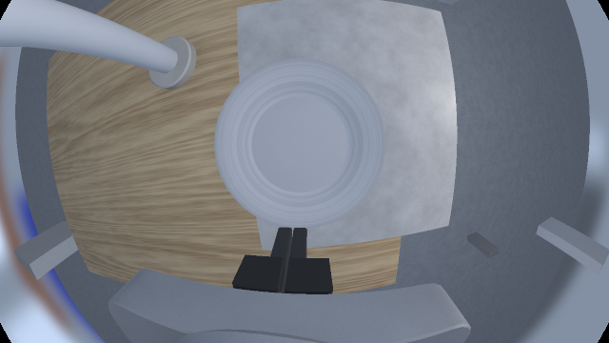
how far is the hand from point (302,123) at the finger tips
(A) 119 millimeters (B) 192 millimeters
B

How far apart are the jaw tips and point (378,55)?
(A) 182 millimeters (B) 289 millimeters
B

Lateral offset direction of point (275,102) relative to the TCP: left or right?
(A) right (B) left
B

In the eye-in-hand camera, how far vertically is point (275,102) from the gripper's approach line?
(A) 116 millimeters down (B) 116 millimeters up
B

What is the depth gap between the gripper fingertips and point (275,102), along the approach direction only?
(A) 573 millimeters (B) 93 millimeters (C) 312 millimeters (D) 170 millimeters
D

